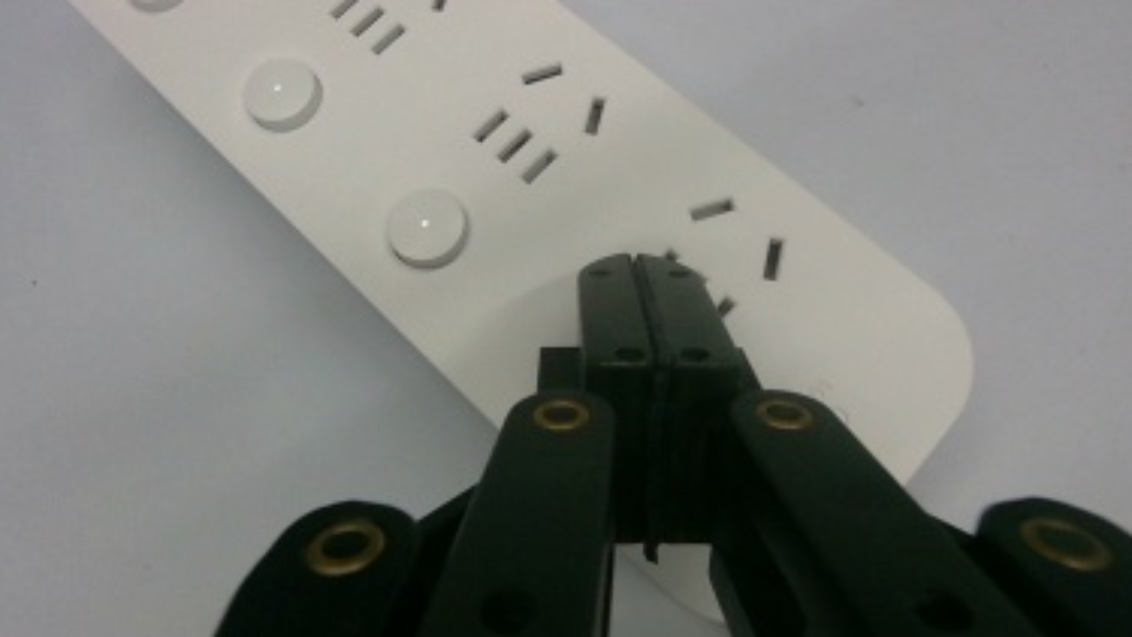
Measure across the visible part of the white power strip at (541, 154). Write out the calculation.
True size: about 6.8 cm
Edges: (405, 333), (620, 53)
Apparent size = sqrt((620 - 405)^2 + (333 - 53)^2) = 353 px
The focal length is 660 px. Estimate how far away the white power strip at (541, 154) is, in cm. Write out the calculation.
Distance from the camera = focal length * true size / apparent size = 660 * 6.8 / 353 = 12.7 cm
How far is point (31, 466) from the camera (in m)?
0.147
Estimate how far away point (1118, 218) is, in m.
0.142
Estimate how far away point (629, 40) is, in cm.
16.3
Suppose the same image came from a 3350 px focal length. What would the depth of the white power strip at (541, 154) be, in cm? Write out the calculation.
Distance from the camera = focal length * true size / apparent size = 3350 * 6.8 / 353 = 64.5 cm
